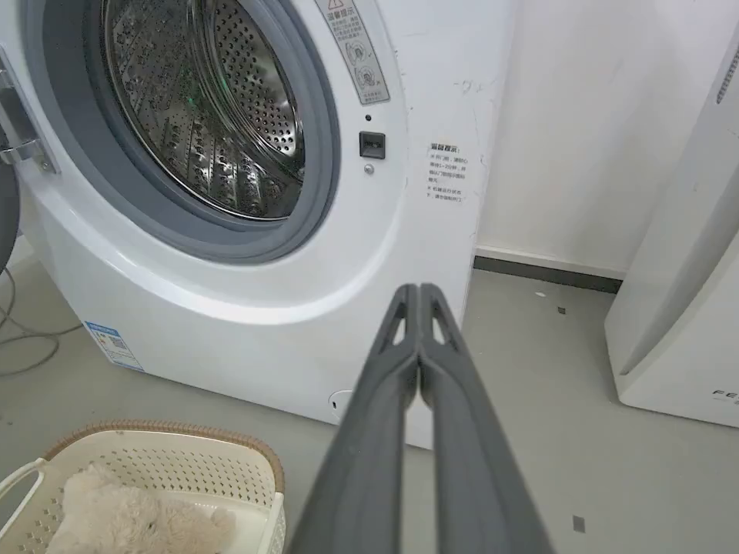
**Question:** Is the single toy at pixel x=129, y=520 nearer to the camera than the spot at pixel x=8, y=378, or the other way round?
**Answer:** The single toy at pixel x=129, y=520

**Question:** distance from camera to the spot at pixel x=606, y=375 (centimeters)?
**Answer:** 69 cm

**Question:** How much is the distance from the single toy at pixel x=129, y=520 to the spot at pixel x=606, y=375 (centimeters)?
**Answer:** 76 cm

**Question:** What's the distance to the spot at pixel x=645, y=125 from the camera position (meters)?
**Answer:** 0.64 m

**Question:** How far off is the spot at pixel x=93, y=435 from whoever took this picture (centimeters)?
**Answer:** 50 cm

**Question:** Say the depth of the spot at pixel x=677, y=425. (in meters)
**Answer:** 0.60 m

